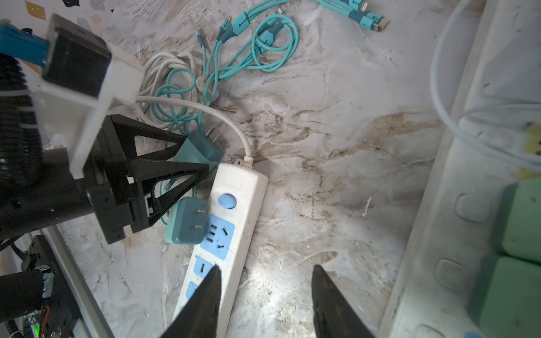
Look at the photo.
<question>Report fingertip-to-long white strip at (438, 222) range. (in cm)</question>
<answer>12.0 cm.</answer>
